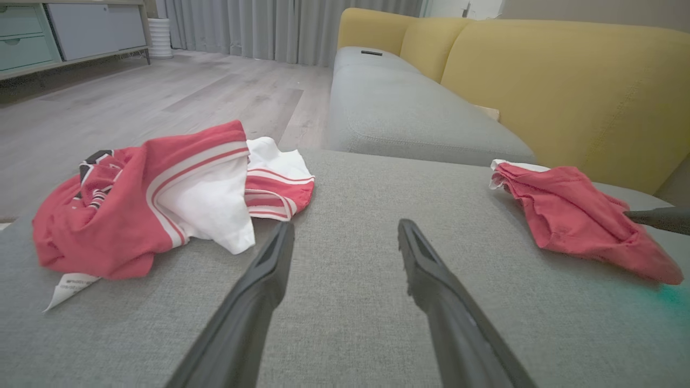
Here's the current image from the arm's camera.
The spot at (324, 207) has a depth from the camera of 0.30 meters.
Comparing the spot at (205, 63) with the spot at (342, 236), the object at greater depth is the spot at (205, 63).
The camera is separated from the spot at (314, 375) by 0.17 meters.
